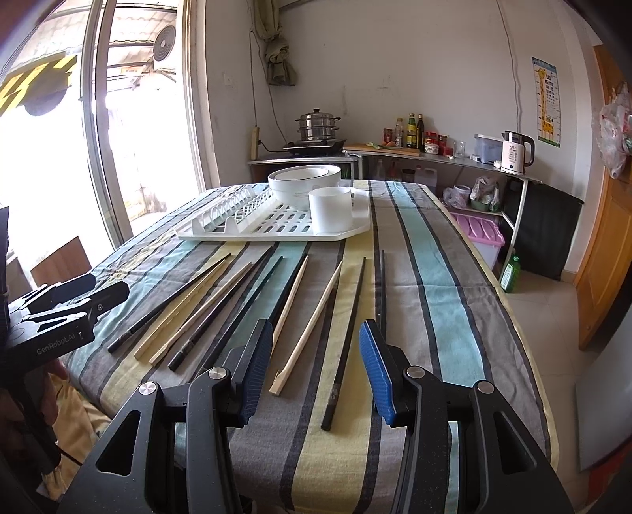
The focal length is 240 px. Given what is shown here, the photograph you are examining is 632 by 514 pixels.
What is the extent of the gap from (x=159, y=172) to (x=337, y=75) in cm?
253.4

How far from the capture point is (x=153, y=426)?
0.153 ft

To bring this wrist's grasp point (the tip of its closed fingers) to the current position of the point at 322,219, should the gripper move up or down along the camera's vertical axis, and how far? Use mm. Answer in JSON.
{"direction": "up", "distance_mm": 107}

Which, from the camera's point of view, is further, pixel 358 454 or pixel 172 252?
pixel 172 252

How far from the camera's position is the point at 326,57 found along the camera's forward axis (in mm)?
1307

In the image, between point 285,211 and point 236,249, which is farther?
point 285,211

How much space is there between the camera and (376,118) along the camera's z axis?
145.0cm

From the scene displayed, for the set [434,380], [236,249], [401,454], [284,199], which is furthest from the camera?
[284,199]

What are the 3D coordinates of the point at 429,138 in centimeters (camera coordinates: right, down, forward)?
(76.8, -84.4, 133.1)

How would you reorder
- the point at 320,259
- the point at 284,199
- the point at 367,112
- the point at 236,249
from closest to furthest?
the point at 320,259 → the point at 236,249 → the point at 284,199 → the point at 367,112

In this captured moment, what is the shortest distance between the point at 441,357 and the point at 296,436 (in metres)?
0.138

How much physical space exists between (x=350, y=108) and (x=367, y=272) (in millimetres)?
1647

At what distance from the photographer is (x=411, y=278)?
11.17 inches

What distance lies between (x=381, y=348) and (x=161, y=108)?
10.701 ft

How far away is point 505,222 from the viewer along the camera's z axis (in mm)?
1238

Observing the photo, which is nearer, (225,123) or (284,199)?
(284,199)

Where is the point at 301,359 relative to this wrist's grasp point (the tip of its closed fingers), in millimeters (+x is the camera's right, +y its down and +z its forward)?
(-12, 45, 70)

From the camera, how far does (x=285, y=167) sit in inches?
61.64

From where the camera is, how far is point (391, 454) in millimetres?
117

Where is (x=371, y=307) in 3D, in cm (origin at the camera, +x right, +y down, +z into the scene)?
(6.0, 4.4, 24.7)

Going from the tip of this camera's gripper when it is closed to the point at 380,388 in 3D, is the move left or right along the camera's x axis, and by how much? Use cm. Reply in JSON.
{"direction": "right", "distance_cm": 2.3}

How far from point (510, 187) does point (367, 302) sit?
5.493 feet

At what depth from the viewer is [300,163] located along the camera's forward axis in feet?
4.453

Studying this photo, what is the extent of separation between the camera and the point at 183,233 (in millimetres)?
425

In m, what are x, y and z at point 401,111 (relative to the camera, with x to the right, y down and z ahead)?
(0.599, -1.059, 1.357)

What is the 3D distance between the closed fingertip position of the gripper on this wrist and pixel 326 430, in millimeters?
79

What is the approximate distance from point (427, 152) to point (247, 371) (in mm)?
1619
